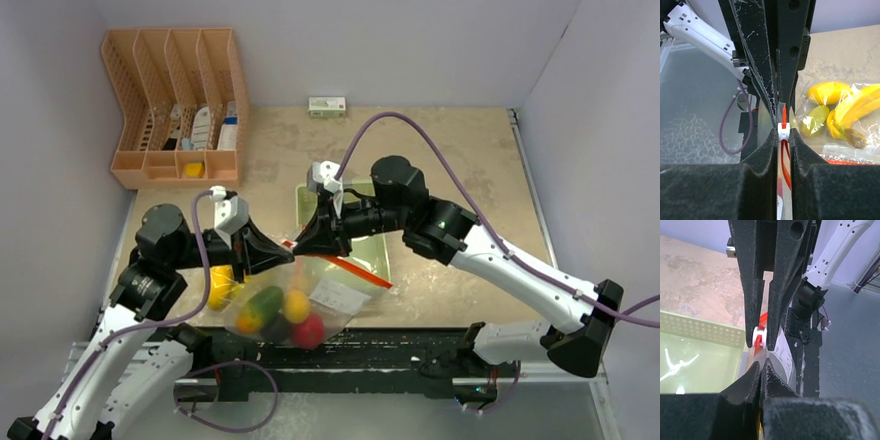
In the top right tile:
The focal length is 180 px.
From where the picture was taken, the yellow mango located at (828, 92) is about 42.4 cm away.
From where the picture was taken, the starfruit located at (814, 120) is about 42.8 cm away.
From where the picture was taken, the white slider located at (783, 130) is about 13.2 cm away.
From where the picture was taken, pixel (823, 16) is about 60.6 cm away.
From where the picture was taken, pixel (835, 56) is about 55.6 cm away.
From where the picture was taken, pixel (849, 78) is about 50.9 cm away.
